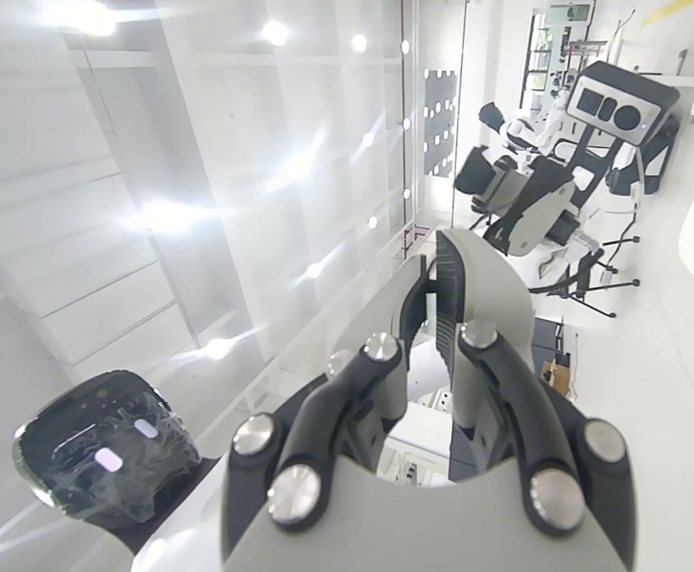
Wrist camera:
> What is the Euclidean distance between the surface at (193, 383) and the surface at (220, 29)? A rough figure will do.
14 feet.
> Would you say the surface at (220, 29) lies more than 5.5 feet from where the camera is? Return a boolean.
True
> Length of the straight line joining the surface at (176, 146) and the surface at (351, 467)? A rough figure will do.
15 feet.
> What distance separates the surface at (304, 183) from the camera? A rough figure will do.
19 feet.
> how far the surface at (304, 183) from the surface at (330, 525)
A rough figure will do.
19 feet.
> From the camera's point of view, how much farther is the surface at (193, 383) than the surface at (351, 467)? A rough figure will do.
17 feet.
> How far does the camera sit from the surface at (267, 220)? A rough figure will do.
17 feet.
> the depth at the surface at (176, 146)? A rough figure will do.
13 feet.
